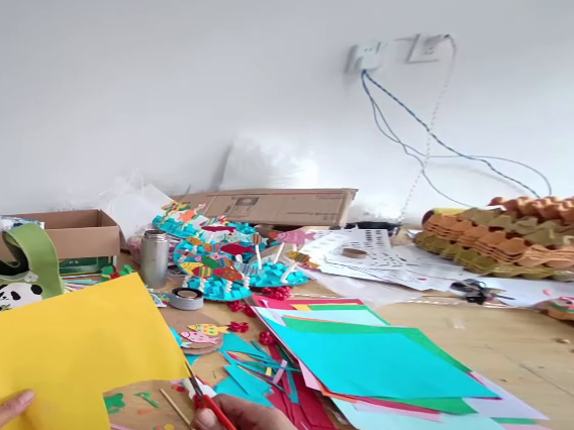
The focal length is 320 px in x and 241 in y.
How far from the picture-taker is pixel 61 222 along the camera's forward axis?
74.9 centimetres

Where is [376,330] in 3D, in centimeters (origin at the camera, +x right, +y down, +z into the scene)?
(14.5, 26.8, 69.4)

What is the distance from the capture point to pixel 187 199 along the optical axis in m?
1.174

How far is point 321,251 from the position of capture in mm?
1098

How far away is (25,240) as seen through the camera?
38.5cm

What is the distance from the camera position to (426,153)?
4.490 ft

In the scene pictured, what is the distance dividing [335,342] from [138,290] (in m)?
0.416

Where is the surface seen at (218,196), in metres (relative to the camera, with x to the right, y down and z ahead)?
(-0.193, -0.092, 1.130)

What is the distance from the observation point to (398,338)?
67.8cm

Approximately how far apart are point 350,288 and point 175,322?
0.448m

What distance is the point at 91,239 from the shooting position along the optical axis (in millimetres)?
631

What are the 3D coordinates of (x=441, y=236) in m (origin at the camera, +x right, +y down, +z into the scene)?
(0.370, 0.094, 1.249)

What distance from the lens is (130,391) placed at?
0.366 meters

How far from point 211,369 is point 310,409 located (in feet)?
0.423

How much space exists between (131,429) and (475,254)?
100.9 cm

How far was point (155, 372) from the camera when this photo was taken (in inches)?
10.42

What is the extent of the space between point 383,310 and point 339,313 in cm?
11.2
